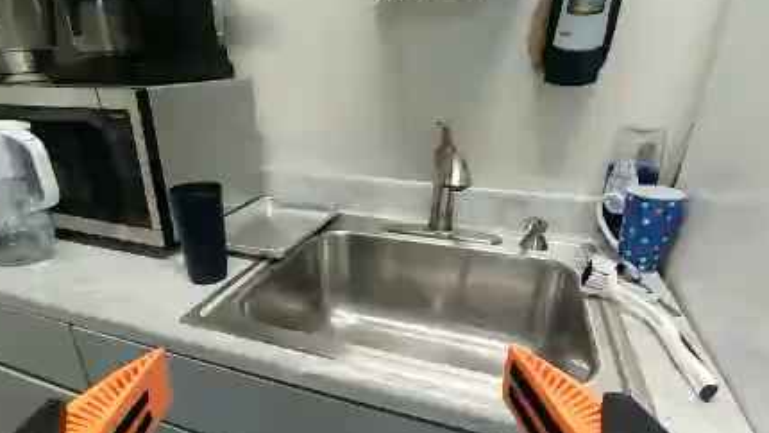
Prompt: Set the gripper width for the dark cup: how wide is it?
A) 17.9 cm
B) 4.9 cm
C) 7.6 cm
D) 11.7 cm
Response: C

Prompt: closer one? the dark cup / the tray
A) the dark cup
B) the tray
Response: A

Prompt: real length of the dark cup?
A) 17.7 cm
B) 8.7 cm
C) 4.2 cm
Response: A

